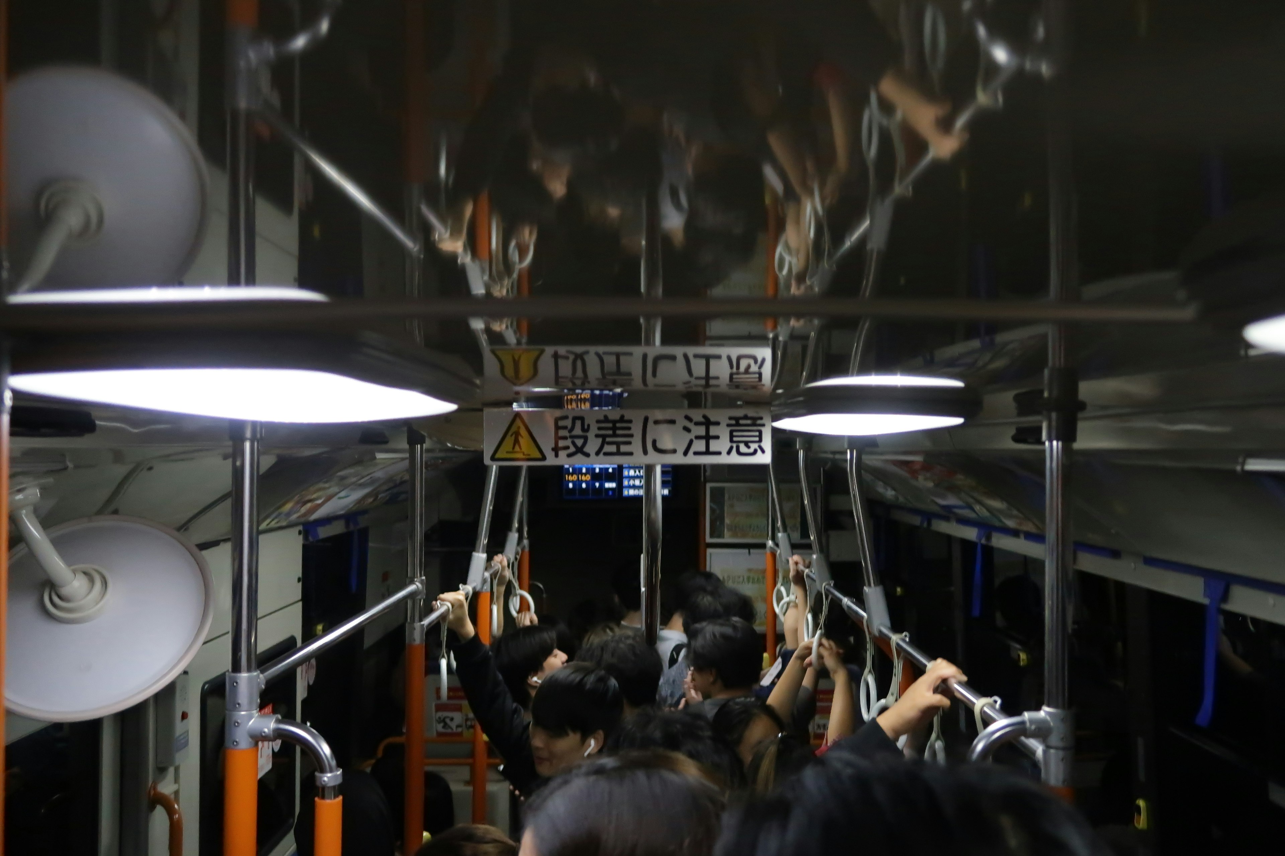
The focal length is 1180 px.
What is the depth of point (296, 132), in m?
1.335
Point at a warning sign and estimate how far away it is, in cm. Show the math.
Location: (628, 435)
Endpoints: (485, 435), (770, 435)
Size in the image = 770 − 485 = 285 px
Physical size ≈ 53.0 cm
Depth = focal length × physical size ÷ size in the image = 1180 × 53.0 ÷ 285 = 219.4 cm
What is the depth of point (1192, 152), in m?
1.309
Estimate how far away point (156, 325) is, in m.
1.190
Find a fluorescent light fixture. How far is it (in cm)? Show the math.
Location: (237, 363)
Endpoints: (17, 348), (476, 387)
Size in the image = √((476 − 17)² + (387 − 348)²) = 461 px
Physical size ≈ 48.3 cm
Depth = focal length × physical size ÷ size in the image = 1180 × 48.3 ÷ 461 = 123.6 cm
